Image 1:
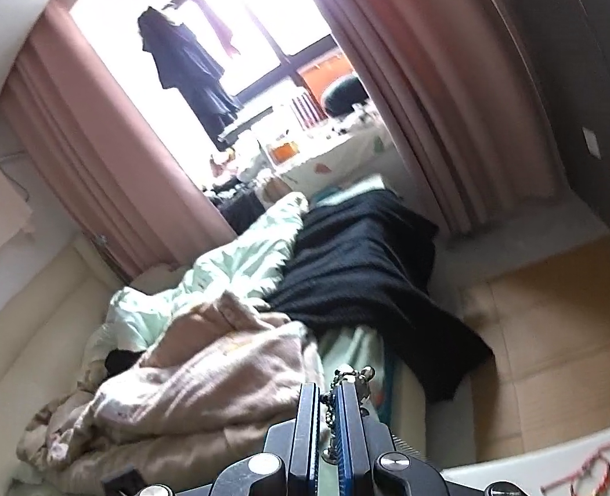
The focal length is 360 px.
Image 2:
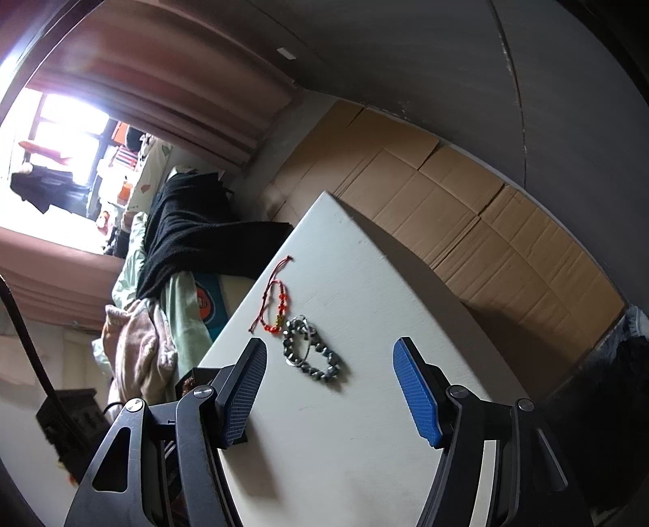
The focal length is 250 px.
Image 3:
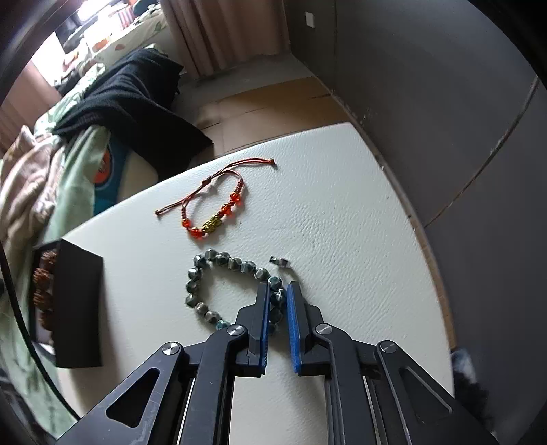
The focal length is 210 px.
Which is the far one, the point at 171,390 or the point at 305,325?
The more distant is the point at 305,325.

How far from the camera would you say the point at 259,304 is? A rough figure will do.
0.1 metres.

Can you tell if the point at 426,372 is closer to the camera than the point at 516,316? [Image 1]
yes

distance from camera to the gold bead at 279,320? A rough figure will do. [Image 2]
Estimated at 0.3 metres.

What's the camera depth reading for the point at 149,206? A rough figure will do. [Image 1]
Estimated at 1.9 metres.

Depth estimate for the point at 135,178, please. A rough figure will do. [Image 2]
The camera is 1.3 metres from the point at 135,178.

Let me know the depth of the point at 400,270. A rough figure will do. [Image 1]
Somewhere near 1.0 metres.

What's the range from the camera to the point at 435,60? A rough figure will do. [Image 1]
It's 1.2 metres away.

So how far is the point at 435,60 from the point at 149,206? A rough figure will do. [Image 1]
approx 1.6 metres

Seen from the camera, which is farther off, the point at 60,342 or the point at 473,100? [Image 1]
The more distant is the point at 60,342.

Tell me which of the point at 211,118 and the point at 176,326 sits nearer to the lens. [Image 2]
The point at 176,326 is closer to the camera.

